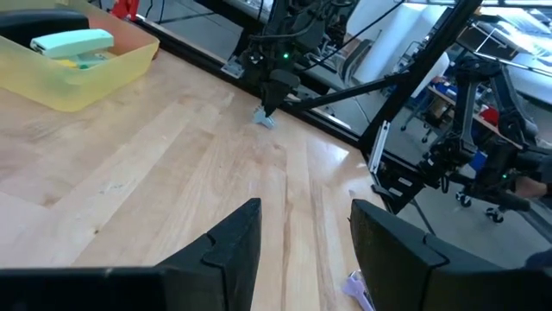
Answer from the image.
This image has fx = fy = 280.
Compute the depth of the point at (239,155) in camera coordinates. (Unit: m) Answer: 0.473 m or so.
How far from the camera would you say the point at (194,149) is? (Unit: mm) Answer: Roughly 425 mm from the viewpoint.
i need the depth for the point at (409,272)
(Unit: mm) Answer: Around 65 mm.
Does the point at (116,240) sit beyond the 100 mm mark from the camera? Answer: yes
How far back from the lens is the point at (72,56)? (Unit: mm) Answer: 427 mm, roughly.
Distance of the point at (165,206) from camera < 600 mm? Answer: yes
